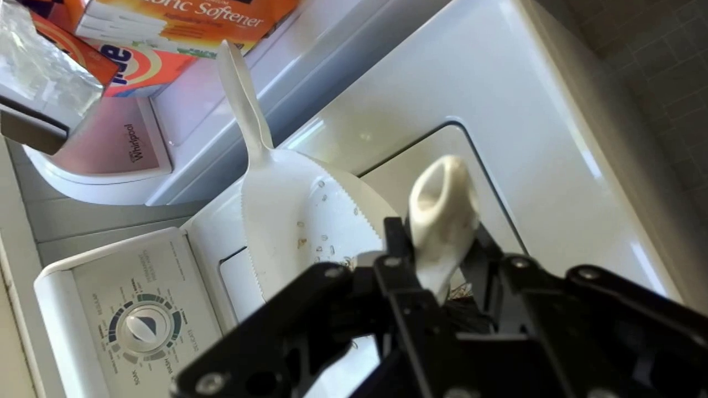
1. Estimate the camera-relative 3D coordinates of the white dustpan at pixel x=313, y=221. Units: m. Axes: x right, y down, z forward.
(-0.052, 0.025, 0.476)
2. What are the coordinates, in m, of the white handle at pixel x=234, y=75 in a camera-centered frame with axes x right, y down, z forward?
(-0.126, -0.128, 0.416)
